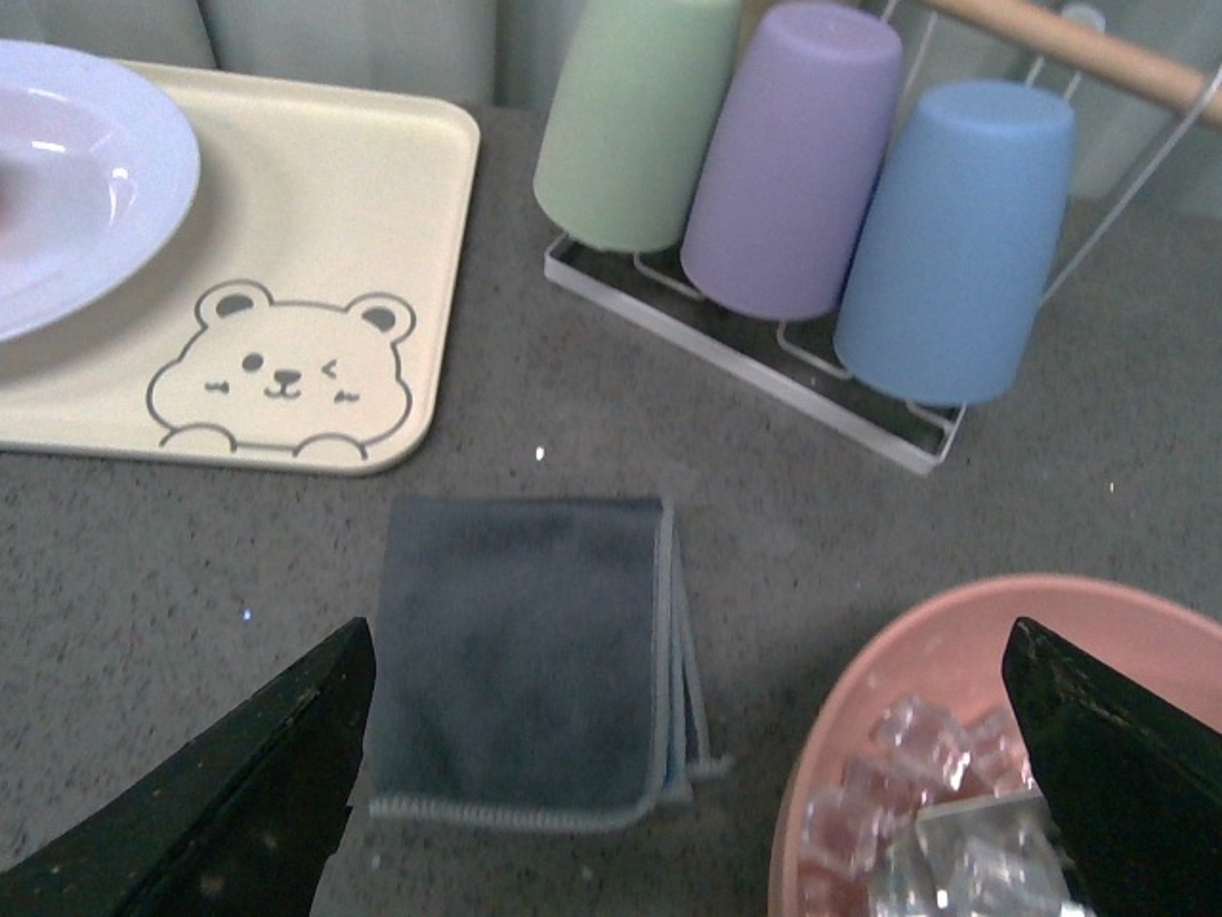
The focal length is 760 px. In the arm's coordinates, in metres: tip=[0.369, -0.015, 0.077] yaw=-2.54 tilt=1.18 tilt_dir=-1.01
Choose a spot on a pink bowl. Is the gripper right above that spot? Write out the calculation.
Pink bowl: pixel (940, 650)
Going straight down, the gripper lands at: (576, 887)
Offset right in the picture: about 0.117 m
Offset up in the picture: about 0.064 m
Picture right, in the arm's axes = (cos(yaw), sin(yaw)) = (cos(-2.54), sin(-2.54)) = (-0.824, -0.566)
Picture up, in the arm's axes = (-sin(yaw), cos(yaw)) = (0.566, -0.824)
Move = offset right * picture right + offset up * picture up = 0.117 * (-0.824, -0.566) + 0.064 * (0.566, -0.824) = (-0.060, -0.119) m
New position = tip + move = (0.369, -0.015) + (-0.060, -0.119) = (0.309, -0.134) m
Length of the move = sqrt((-0.060)^2 + (-0.119)^2) = 0.133 m
Lined up (within 0.02 m)? 0.133 >= 0.02, so no
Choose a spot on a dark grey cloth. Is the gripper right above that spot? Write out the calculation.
Dark grey cloth: pixel (537, 692)
Going straight down, the gripper lands at: (576, 887)
Offset right in the picture: about -0.017 m
Offset up in the picture: about 0.063 m
Picture right, in the arm's axes = (cos(yaw), sin(yaw)) = (cos(-2.54), sin(-2.54)) = (-0.824, -0.566)
Picture up, in the arm's axes = (-sin(yaw), cos(yaw)) = (0.566, -0.824)
Move = offset right * picture right + offset up * picture up = -0.017 * (-0.824, -0.566) + 0.063 * (0.566, -0.824) = (0.050, -0.042) m
New position = tip + move = (0.369, -0.015) + (0.050, -0.042) = (0.419, -0.057) m
Length of the move = sqrt(0.050^2 + (-0.042)^2) = 0.065 m
Lined up (within 0.02 m)? 0.065 >= 0.02, so no
